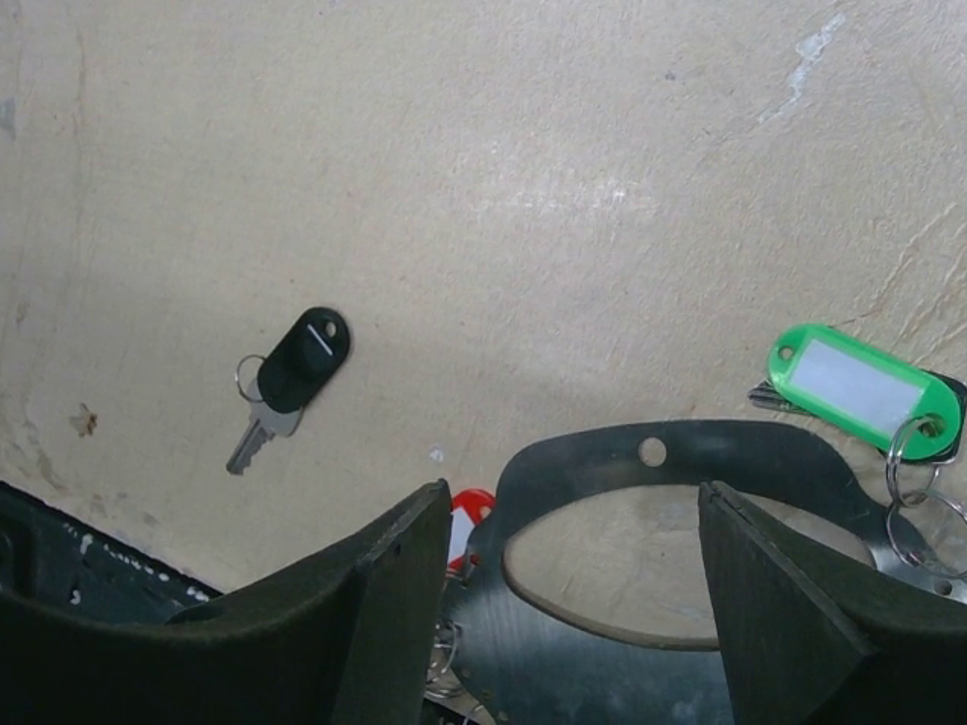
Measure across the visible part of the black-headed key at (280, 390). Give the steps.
True size ≈ 2.3 cm
Edges: (256, 373), (304, 407)
Size in the image = √((304 - 256)² + (407 - 373)²) = 59 px
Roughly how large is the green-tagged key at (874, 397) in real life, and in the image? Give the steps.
True size ≈ 4.9 cm
Edges: (771, 350), (958, 435)
Size in the image = √((958 - 771)² + (435 - 350)²) = 205 px
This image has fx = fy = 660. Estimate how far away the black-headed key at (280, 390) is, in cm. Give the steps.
Distance from the camera = focal length × true size / size in the image = 660 × 2.3 / 59 = 25.7 cm
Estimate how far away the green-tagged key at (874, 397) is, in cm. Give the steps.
Distance from the camera = focal length × true size / size in the image = 660 × 4.9 / 205 = 15.8 cm
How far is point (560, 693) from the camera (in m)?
0.219
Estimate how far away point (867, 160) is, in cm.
16.3
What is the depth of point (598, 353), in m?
0.198
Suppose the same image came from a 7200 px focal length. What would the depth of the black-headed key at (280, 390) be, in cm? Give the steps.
Distance from the camera = focal length × true size / size in the image = 7200 × 2.3 / 59 = 280.7 cm
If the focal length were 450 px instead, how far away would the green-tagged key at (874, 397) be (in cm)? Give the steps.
Distance from the camera = focal length × true size / size in the image = 450 × 4.9 / 205 = 10.8 cm
